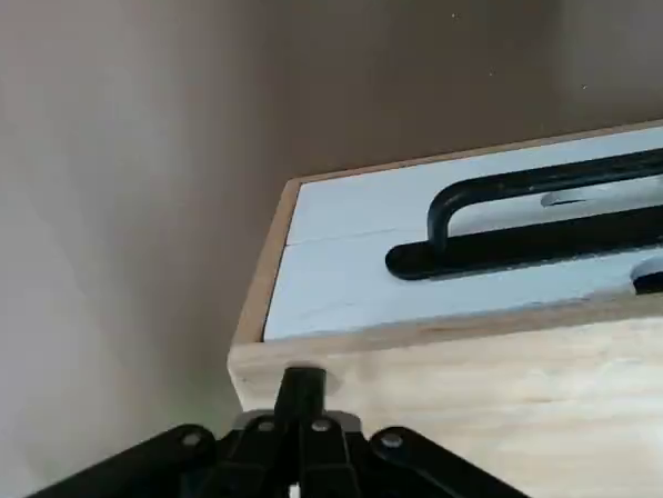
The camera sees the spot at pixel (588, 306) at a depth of 0.153 meters.
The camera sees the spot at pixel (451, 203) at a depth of 0.176 meters.
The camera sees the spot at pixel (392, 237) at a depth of 0.225 meters.
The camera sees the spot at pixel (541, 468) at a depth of 0.182 meters.
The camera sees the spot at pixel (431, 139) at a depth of 0.322 meters.
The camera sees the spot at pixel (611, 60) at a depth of 0.293 meters.
